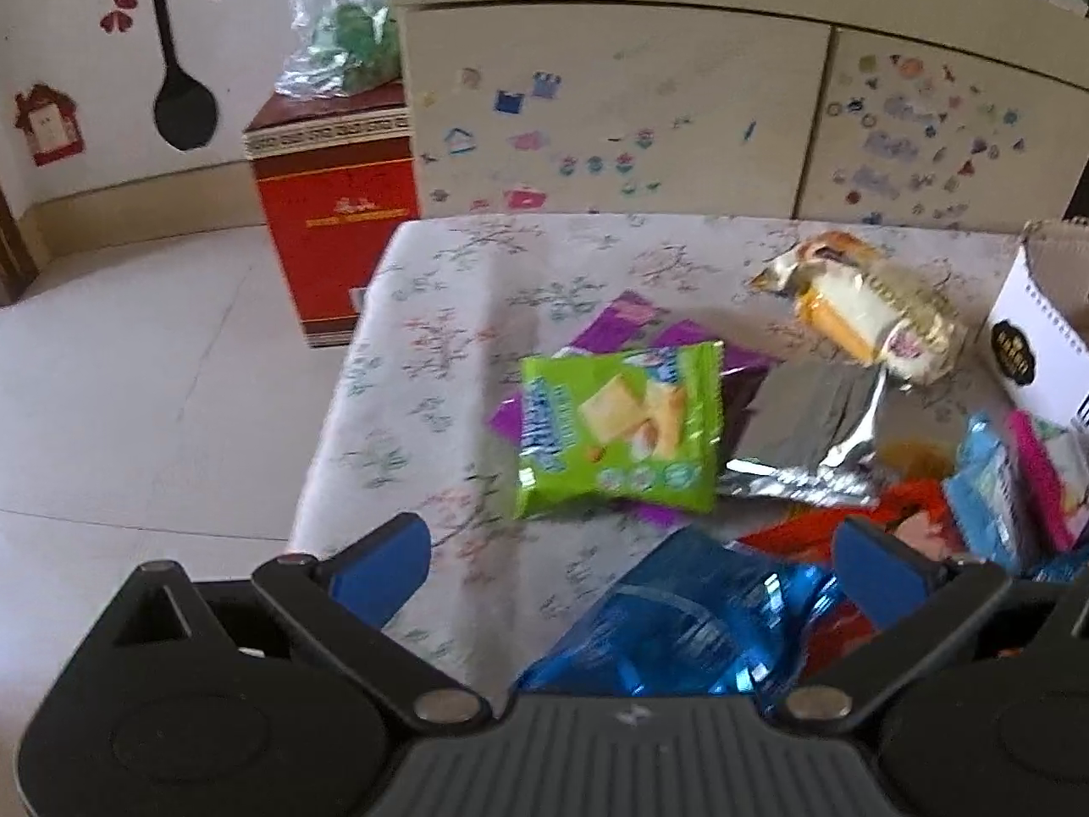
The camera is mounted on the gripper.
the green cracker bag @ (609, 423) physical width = 0.080 m.
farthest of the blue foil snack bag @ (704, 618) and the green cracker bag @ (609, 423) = The green cracker bag.
